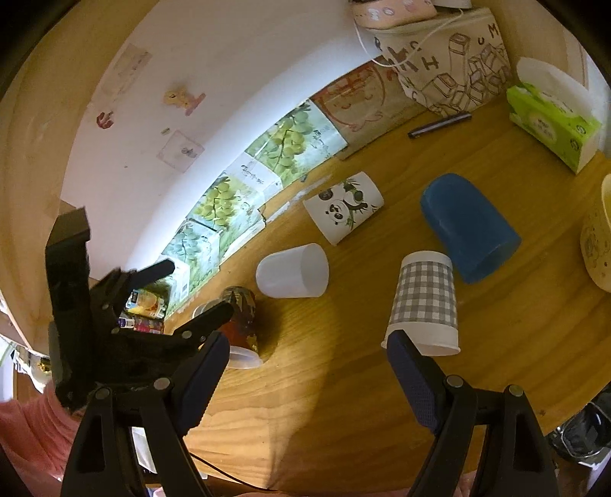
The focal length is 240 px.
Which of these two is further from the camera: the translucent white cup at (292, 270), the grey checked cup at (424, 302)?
translucent white cup
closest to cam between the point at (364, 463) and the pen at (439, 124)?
point at (364, 463)
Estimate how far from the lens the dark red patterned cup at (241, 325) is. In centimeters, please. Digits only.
31.4
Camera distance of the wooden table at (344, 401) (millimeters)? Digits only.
240
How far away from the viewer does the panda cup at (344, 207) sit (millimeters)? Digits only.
266
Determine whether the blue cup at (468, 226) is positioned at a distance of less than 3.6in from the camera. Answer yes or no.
no
